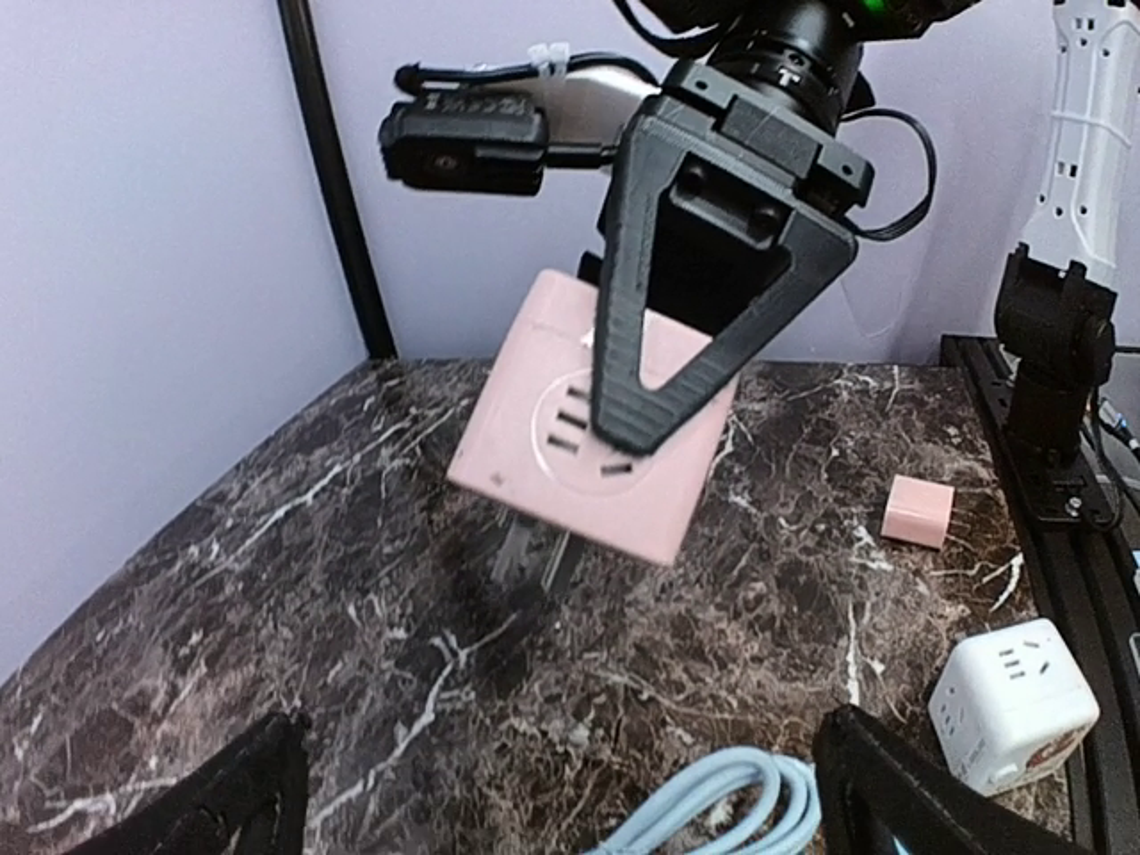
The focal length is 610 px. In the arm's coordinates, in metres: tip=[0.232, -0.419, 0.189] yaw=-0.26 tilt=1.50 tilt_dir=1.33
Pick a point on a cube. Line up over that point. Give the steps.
Cube: pixel (535, 444)
Where the gripper would land: below the picture
Offset right in the picture ≈ -0.004 m
Offset up in the picture ≈ 0.069 m
Picture right, in the arm's axes = (cos(yaw), sin(yaw)) = (cos(-0.26), sin(-0.26)) = (0.966, -0.257)
Picture up, in the arm's axes = (-sin(yaw), cos(yaw)) = (0.257, 0.966)
Move = offset right × picture right + offset up × picture up = -0.004 × (0.966, -0.257) + 0.069 × (0.257, 0.966) = (0.014, 0.068) m
Goal = tip + move = (0.232, -0.419) + (0.014, 0.068) = (0.246, -0.351) m
Distance to move = √(0.014² + 0.068²) = 0.069 m
Lined up to begin with (within 0.02 m)? 0.069 ≥ 0.02, so no
